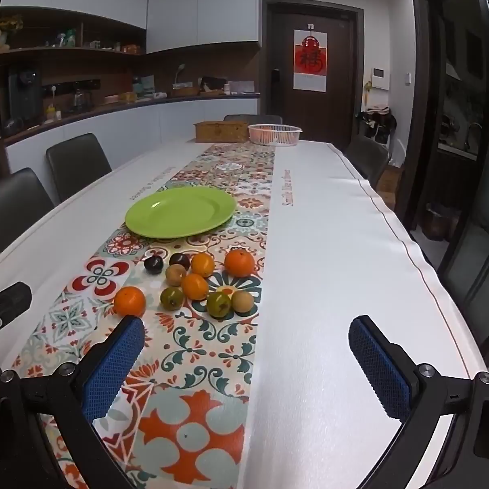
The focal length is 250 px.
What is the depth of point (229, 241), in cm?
41.0
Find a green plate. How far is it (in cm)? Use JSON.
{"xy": [181, 213], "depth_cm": 48.7}
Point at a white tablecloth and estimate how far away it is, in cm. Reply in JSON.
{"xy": [336, 287], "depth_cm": 31.9}
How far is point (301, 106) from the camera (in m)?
2.21
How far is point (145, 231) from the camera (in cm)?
40.3
